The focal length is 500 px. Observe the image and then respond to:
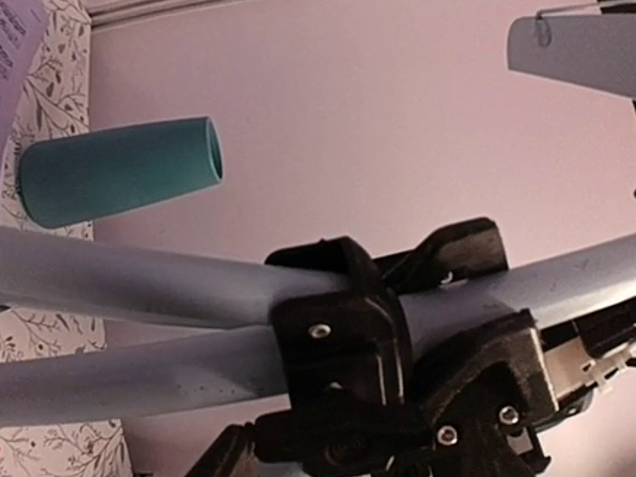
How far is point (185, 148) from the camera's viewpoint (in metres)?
0.470

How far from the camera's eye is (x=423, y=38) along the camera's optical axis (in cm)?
76.4

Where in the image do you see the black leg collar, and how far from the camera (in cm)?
[378,349], 10.4 cm

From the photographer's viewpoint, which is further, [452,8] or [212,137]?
[452,8]

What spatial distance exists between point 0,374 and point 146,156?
0.383m

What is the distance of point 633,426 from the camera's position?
0.686 metres

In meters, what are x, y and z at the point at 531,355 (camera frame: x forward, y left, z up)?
(0.114, -0.052, -0.030)

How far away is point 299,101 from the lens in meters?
0.744

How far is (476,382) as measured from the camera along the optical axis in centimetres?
14.7

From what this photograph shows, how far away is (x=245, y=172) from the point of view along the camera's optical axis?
0.727 meters

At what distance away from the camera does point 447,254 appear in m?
0.115

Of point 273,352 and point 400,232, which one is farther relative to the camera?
point 400,232

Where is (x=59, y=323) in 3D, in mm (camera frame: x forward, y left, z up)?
(510, 293, -99)

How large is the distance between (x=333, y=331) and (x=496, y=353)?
0.038 meters

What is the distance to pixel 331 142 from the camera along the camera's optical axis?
2.416ft

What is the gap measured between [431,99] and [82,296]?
2.411 ft

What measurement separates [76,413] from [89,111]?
28.83 inches

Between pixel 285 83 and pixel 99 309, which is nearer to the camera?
pixel 99 309
